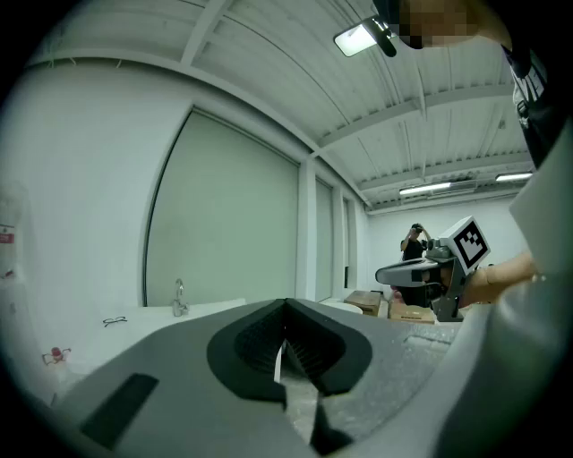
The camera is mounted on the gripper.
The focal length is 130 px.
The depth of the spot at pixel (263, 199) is 148 cm.
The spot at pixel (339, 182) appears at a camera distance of 259 cm.
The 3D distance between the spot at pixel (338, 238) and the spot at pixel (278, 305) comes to 257 cm.
